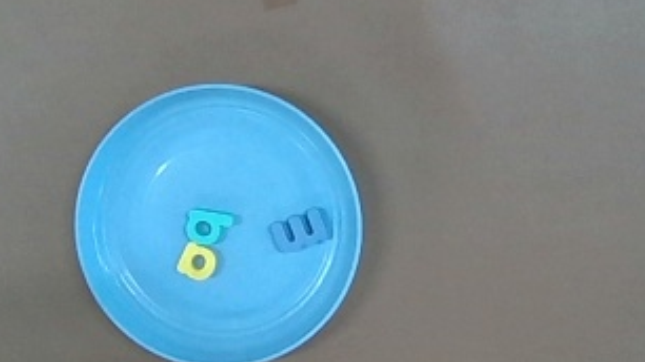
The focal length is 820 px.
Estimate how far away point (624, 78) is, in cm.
56.4
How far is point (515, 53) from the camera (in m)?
0.565
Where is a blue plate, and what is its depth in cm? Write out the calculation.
Location: (218, 209)
Edges: (76, 226), (361, 226)
Span in pixels = 361 - 76 = 285 px
True span ≈ 19.6 cm
Distance from the camera = focal length × true span / span in pixels = 820 × 19.6 / 285 = 56.4 cm
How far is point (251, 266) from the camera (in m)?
0.581
